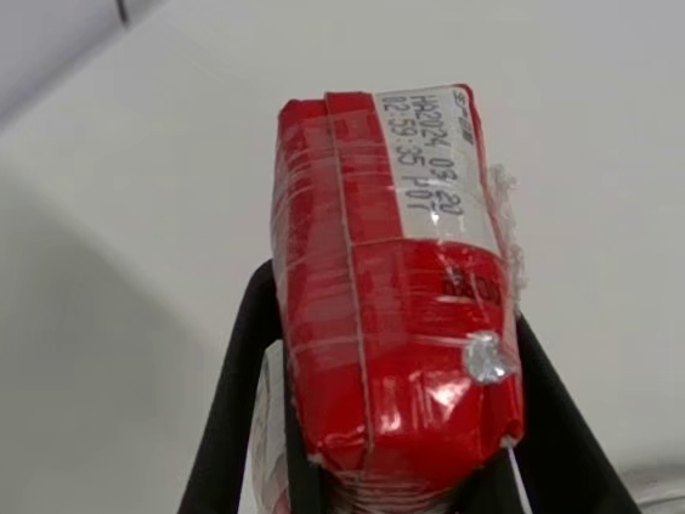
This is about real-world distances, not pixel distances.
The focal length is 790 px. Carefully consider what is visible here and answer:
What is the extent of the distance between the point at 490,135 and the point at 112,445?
200 millimetres

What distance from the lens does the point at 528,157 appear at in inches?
13.35

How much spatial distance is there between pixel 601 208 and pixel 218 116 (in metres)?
0.17

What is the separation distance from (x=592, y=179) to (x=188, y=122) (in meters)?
0.17

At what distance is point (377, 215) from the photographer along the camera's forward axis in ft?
0.29

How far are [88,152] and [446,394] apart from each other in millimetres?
284

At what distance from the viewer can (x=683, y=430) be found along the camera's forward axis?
0.28 metres

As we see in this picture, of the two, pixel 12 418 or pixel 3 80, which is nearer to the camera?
pixel 12 418

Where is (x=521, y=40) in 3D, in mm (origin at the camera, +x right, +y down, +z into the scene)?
(82, -98, 369)

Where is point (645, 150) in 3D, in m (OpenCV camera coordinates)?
(0.130, -0.045, 0.343)

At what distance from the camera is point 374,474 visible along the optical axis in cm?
8.0

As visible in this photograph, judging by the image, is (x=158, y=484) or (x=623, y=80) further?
(x=623, y=80)

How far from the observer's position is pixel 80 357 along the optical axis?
287 millimetres

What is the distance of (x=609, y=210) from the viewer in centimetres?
32.8

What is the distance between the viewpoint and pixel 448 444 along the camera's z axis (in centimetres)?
7.7

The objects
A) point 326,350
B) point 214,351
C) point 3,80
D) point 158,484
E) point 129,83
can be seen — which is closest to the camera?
point 326,350

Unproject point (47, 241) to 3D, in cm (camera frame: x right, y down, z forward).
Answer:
(-11.7, -0.6, 30.9)

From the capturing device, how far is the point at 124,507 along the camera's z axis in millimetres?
262

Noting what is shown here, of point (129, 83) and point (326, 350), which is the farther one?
point (129, 83)

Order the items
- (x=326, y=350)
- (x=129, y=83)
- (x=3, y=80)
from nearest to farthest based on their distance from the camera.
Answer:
(x=326, y=350) < (x=3, y=80) < (x=129, y=83)

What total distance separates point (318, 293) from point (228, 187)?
24.7 centimetres

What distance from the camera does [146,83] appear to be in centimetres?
34.8

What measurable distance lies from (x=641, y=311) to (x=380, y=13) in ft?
0.59
